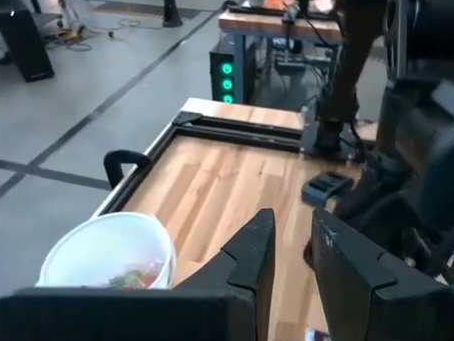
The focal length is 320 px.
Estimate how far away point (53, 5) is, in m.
4.163
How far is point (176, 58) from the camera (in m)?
3.434
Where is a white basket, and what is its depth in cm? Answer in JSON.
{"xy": [105, 257], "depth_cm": 44.6}
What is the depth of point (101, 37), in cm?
383.3
